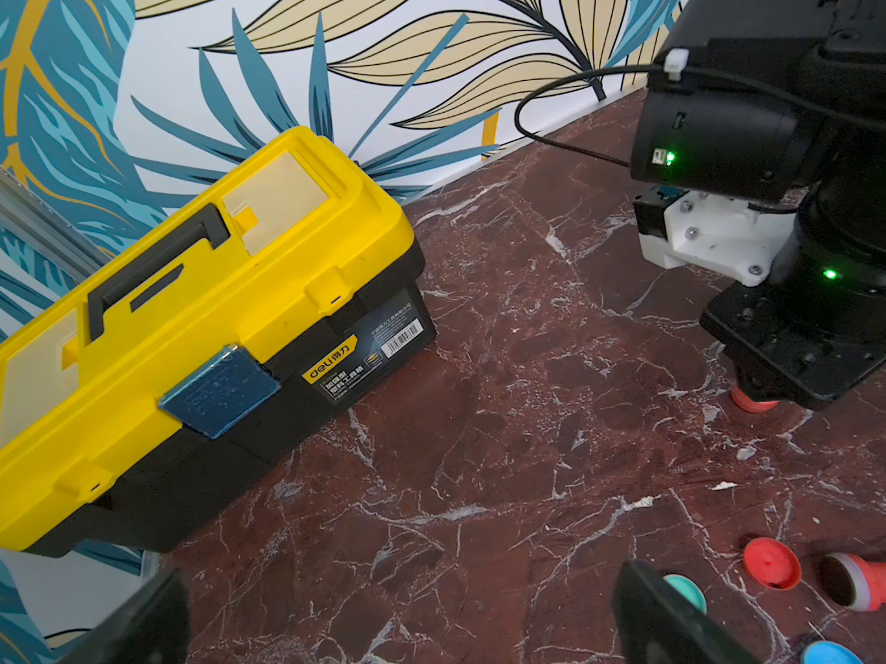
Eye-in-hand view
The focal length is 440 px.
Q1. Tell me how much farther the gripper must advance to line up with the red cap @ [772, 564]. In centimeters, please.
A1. 11.3 centimeters

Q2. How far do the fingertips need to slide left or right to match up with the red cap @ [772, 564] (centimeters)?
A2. right 22.4 centimeters

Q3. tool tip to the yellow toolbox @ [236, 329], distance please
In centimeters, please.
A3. 24.3 centimeters

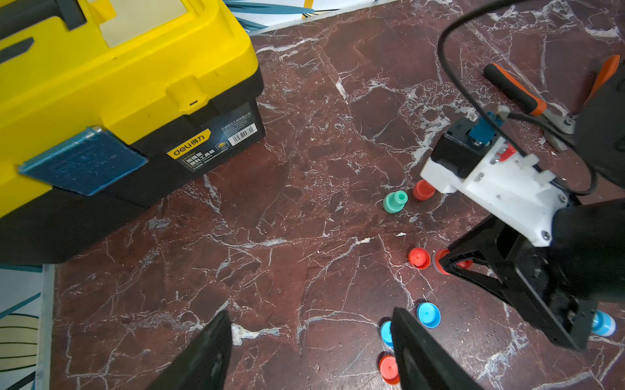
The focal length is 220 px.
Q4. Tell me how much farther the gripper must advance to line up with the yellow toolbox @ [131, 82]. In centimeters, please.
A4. 13.4 centimeters

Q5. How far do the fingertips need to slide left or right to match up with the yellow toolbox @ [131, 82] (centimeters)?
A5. left 14.6 centimeters

